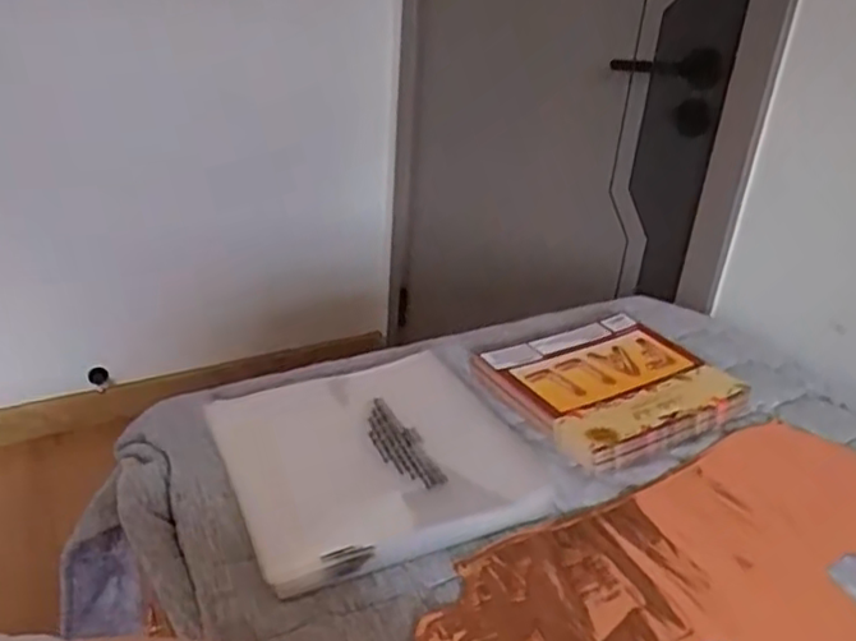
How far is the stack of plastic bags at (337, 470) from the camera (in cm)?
58.3
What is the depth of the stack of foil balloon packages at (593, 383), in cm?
69.1
